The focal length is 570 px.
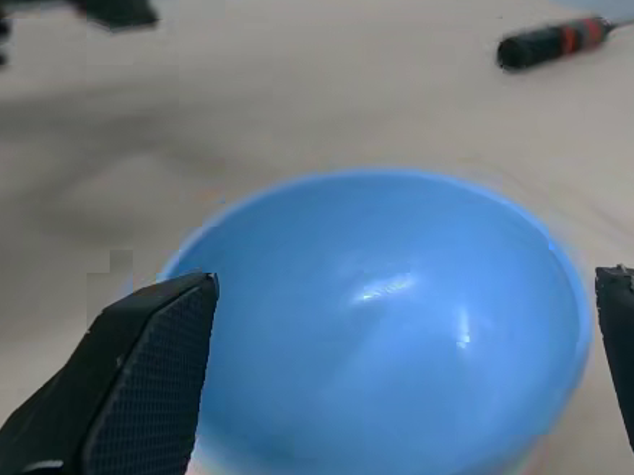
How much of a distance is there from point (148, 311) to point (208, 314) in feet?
0.068

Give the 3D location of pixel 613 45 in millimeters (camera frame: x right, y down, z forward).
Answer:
(329, -214, 601)

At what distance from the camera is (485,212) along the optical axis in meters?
0.213

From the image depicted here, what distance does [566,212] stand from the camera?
352 mm

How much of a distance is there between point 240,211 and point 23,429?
0.149m

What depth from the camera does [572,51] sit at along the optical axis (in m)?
0.550

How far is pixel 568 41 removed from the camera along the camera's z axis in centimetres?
53.5

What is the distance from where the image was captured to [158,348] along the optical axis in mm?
77

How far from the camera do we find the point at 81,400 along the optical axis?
6.4 centimetres

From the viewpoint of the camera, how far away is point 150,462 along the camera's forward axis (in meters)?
0.073

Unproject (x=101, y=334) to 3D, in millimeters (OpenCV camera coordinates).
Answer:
(-28, 12, 75)

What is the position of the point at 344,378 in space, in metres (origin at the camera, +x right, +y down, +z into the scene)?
(0.011, 0.055, 0.220)

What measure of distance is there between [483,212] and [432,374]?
2.57 inches

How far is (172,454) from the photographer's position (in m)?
0.081

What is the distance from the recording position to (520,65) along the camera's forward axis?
0.523 metres
